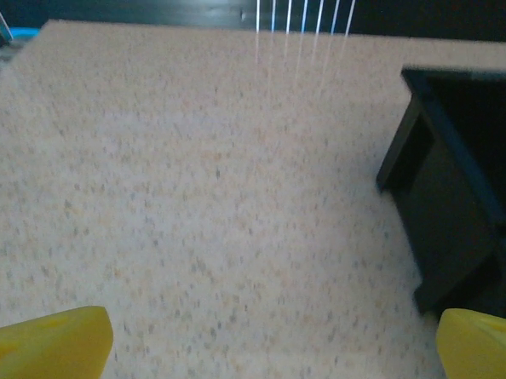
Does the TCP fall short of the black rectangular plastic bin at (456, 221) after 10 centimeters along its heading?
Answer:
no
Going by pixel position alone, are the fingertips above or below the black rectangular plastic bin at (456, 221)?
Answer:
In the picture, the fingertips are below the black rectangular plastic bin at (456, 221).
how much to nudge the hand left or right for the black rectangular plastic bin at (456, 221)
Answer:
Around 90 millimeters to the right.
